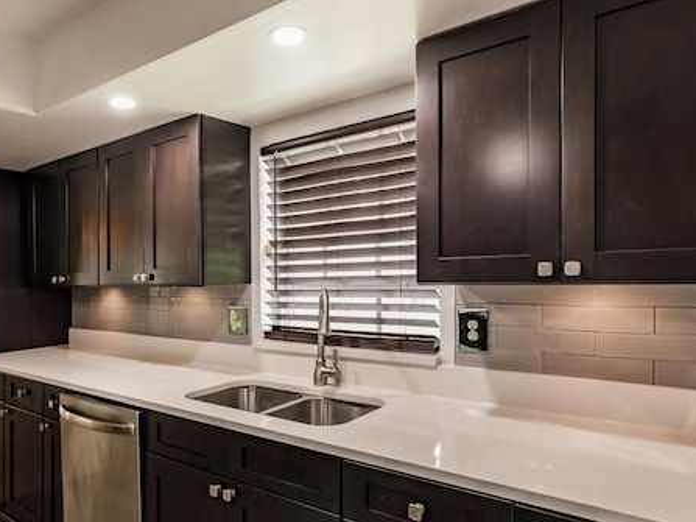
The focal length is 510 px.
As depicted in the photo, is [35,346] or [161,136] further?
[35,346]

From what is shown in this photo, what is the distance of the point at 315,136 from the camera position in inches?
94.6

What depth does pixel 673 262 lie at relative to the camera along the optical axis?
1142mm

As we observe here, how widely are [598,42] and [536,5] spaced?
0.21 meters

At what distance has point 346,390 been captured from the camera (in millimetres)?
2079

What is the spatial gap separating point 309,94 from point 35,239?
2.39 m

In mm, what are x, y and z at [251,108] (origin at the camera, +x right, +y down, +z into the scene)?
(-431, -687, 2363)

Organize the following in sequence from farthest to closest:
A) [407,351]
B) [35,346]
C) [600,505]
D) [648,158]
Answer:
[35,346], [407,351], [648,158], [600,505]

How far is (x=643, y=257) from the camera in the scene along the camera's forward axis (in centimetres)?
118

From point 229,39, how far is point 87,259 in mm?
1904

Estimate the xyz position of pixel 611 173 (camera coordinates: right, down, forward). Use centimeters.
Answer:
(66, -22, 124)

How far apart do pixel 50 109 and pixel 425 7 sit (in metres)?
1.81

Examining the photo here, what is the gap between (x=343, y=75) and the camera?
6.47 feet

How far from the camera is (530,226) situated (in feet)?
4.49

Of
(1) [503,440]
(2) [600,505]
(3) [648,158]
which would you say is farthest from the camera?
(1) [503,440]

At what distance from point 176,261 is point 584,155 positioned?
1891 millimetres

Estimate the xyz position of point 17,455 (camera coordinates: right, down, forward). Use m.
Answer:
(-1.79, 1.06, 2.85)

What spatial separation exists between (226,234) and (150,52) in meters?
0.89

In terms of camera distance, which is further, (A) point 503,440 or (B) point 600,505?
(A) point 503,440

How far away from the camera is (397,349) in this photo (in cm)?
207

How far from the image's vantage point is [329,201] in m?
2.37

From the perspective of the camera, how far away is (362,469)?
4.50 feet

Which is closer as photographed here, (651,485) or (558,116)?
(651,485)
